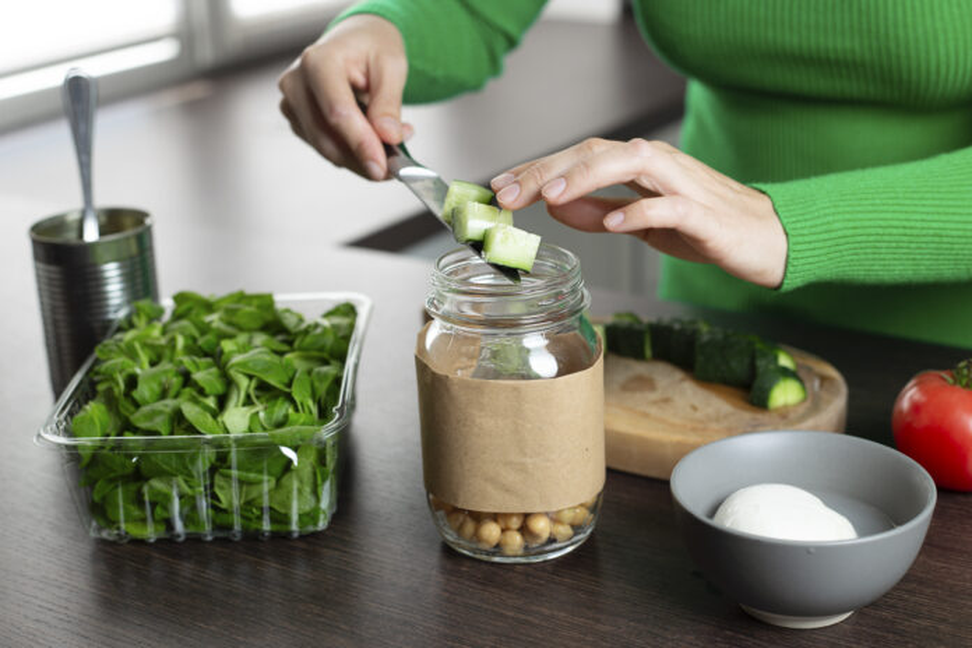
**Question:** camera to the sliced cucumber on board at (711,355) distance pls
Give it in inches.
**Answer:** 37.5 in

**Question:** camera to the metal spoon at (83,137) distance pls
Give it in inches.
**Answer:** 38.4 in

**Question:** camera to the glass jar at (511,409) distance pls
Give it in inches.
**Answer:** 30.6 in

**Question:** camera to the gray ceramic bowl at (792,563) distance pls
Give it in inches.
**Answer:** 28.4 in

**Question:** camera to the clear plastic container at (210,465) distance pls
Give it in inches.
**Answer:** 32.2 in

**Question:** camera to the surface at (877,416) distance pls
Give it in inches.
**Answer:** 37.4 in

